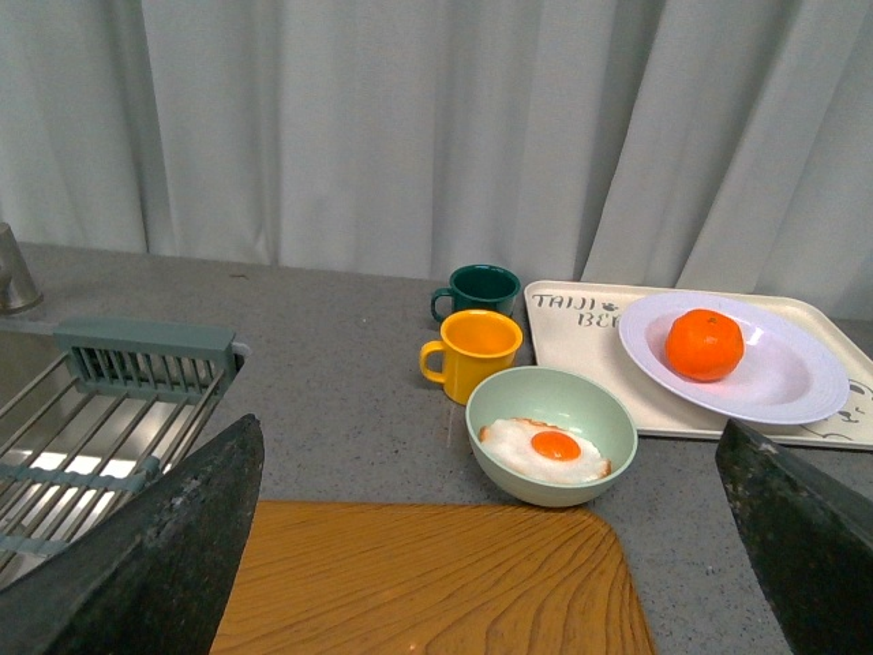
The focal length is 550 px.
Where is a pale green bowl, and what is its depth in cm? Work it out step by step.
Pixel: (551, 434)
Edges: (491, 377), (605, 491)
Apparent size = sqrt((605 - 491)^2 + (491 - 377)^2) = 161 px
Real size: about 13.6 cm
Depth = focal length * real size / apparent size = 550 * 13.6 / 161 = 46.5 cm
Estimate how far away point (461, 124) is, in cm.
62.7
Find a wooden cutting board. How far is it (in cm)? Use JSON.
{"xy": [423, 580], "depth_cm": 36.0}
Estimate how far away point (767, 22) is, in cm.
55.1
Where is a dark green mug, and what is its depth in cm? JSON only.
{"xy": [484, 292], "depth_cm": 61.8}
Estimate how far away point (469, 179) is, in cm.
65.9
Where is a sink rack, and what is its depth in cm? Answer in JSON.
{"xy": [97, 423], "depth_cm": 54.0}
